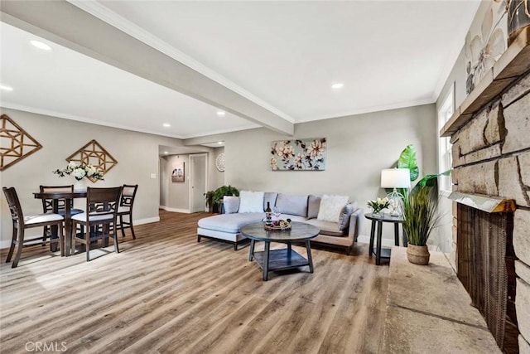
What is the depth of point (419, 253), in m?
1.835
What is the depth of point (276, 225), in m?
3.021
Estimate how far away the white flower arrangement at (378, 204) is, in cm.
329.5
